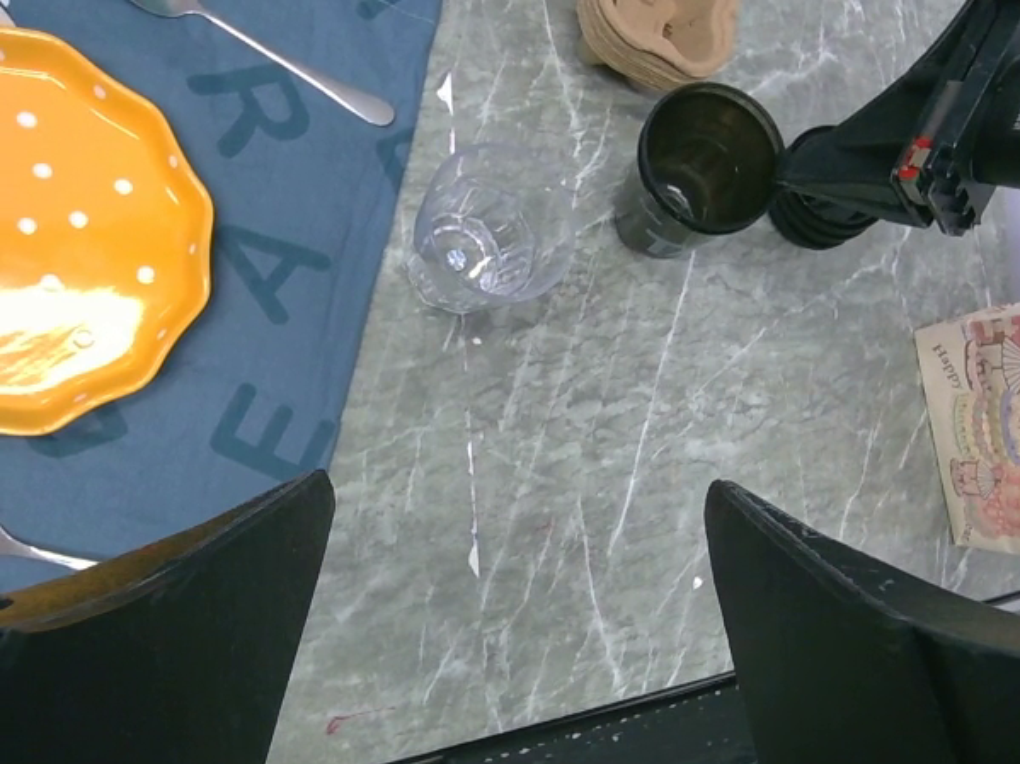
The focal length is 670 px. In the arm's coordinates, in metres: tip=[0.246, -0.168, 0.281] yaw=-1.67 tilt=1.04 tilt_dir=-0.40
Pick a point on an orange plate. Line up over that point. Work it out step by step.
Orange plate: pixel (104, 203)
Going straight down, the gripper lands at: (324, 475)
Gap right in the image ≈ -0.116 m
Gap up in the image ≈ 0.138 m
Image right, in the arm's axes = (cos(yaw), sin(yaw)) = (cos(-1.67), sin(-1.67)) = (-0.099, -0.995)
Image up, in the arm's axes = (-sin(yaw), cos(yaw)) = (0.995, -0.099)
Move = gap right × image right + gap up × image up = -0.116 × (-0.099, -0.995) + 0.138 × (0.995, -0.099) = (0.149, 0.102) m
Goal = tip + move = (0.246, -0.168) + (0.149, 0.102) = (0.395, -0.066) m
Length of the move = √(0.149² + 0.102²) = 0.181 m
Lined up before the move (within 0.02 m)? 0.181 ≥ 0.02, so no
